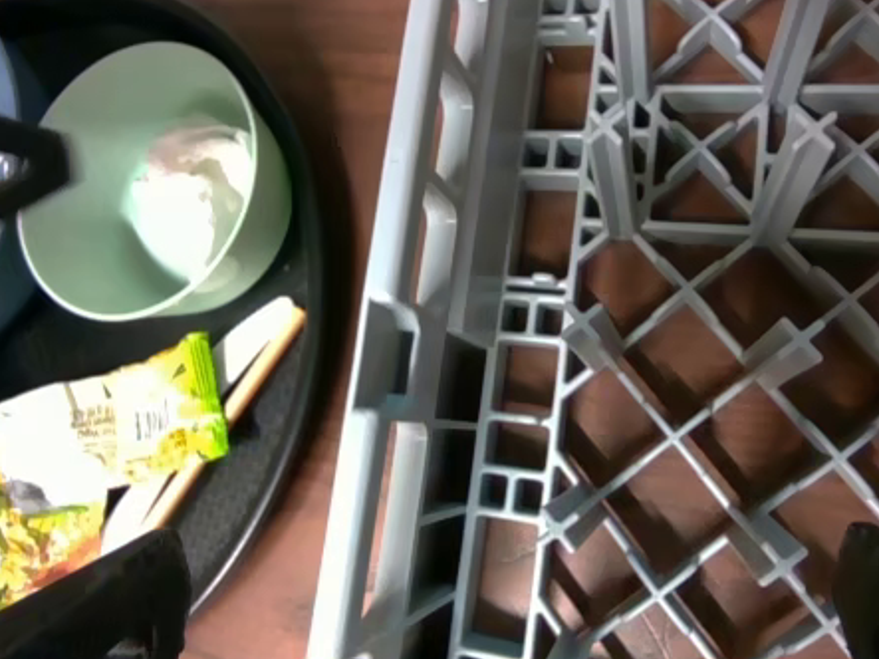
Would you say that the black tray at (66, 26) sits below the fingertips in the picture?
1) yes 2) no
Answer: 2
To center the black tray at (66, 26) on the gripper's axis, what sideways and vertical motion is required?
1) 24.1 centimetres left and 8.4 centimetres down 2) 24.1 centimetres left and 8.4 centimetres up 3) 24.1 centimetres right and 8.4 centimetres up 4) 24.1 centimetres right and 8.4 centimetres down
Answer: 2
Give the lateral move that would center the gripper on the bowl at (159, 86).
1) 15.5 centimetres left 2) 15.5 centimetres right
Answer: 1
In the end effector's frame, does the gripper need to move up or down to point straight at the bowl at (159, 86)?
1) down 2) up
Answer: 2
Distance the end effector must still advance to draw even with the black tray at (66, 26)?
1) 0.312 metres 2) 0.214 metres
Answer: 1
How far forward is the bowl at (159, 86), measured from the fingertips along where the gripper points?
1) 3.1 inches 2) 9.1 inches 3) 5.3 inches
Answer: 2
